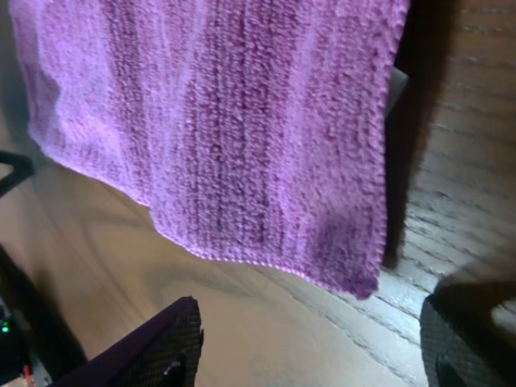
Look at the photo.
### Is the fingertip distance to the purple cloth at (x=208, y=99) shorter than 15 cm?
Yep.

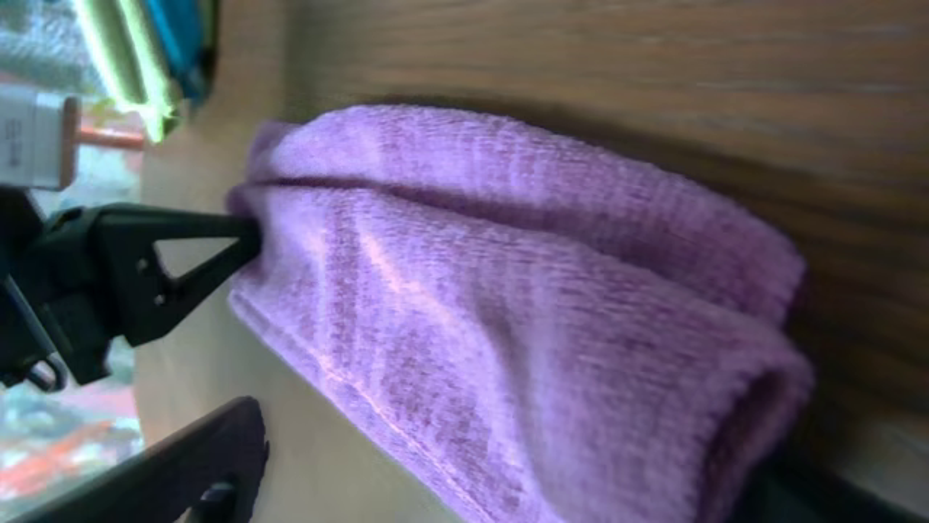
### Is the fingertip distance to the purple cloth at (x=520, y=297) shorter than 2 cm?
Nope.

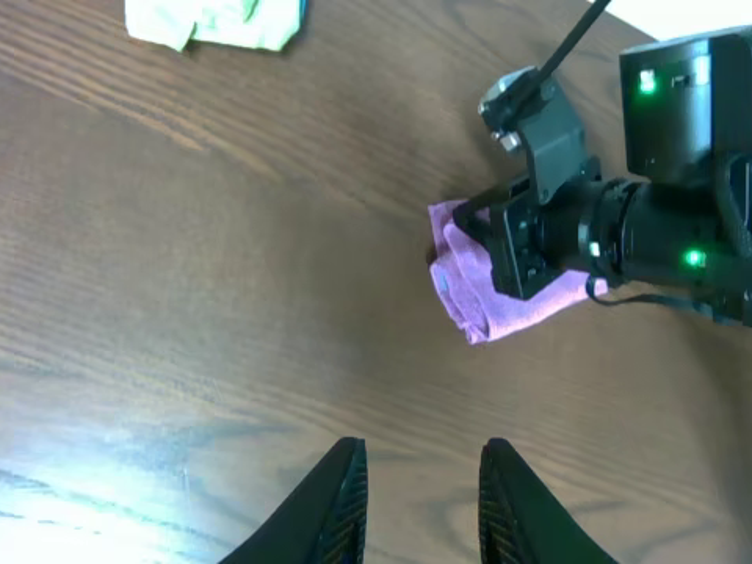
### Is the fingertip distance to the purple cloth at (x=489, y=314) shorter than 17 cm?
Nope.

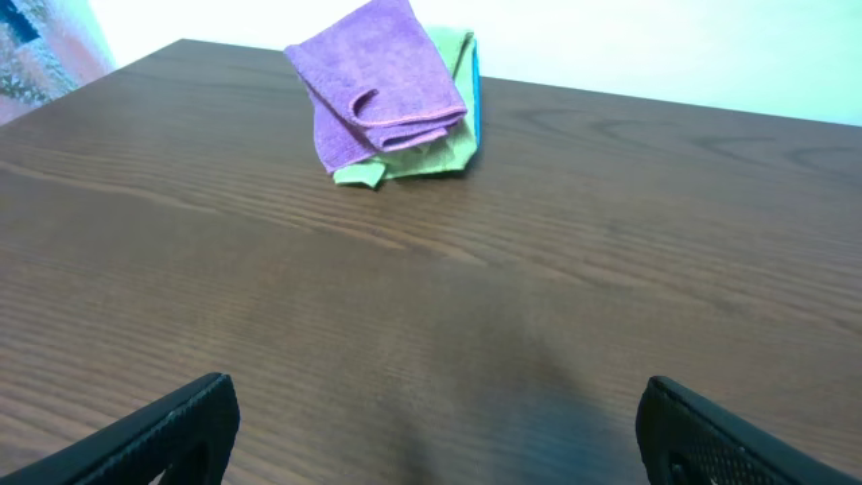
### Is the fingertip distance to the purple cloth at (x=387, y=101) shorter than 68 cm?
Yep.

